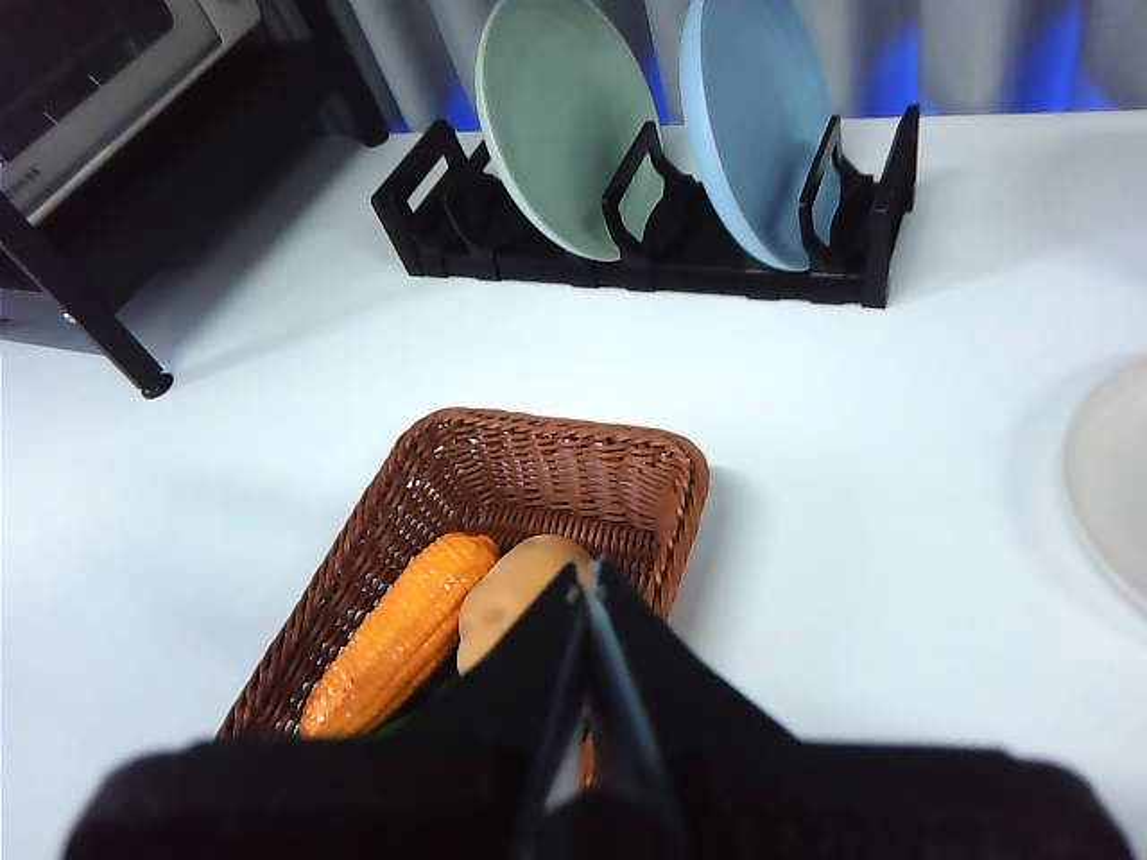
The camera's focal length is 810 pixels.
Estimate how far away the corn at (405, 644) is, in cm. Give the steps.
Physical size: about 4.5 cm
Opposite edges: (367, 614), (437, 669)
Apparent size = sqrt((437 - 367)^2 + (669 - 614)^2) = 89 px
Depth = focal length * physical size / apparent size = 810 * 4.5 / 89 = 41.0 cm
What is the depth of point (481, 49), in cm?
52.5
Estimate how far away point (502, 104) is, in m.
0.55
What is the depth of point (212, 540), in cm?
56.3
